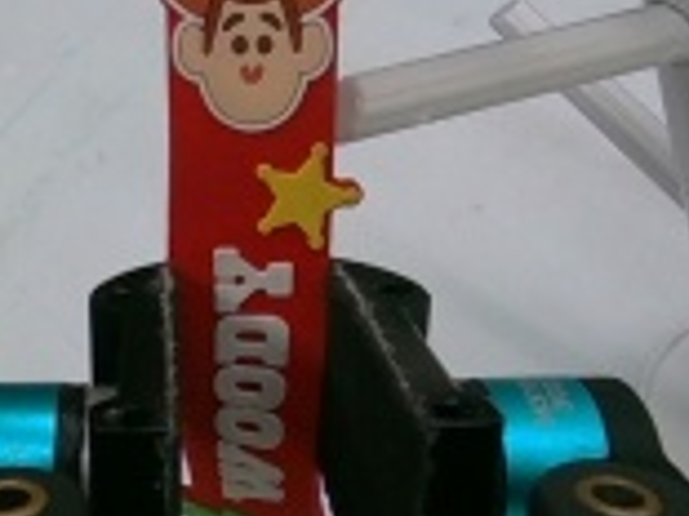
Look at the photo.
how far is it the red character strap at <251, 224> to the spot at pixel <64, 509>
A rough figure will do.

about 41 millimetres

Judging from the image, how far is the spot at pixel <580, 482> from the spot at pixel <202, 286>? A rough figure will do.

about 43 millimetres

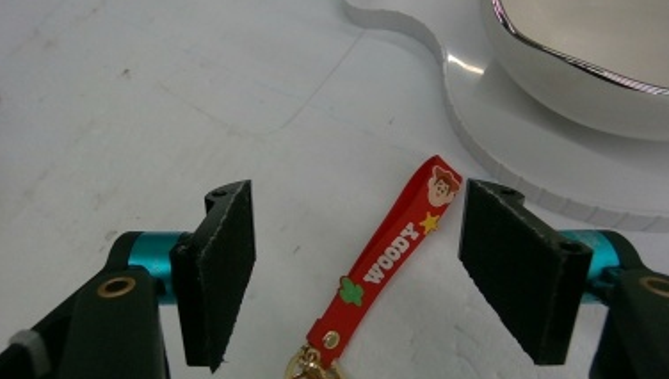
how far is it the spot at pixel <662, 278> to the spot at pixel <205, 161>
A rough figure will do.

about 222 millimetres

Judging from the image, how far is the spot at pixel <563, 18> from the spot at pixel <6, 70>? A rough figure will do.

about 463 millimetres

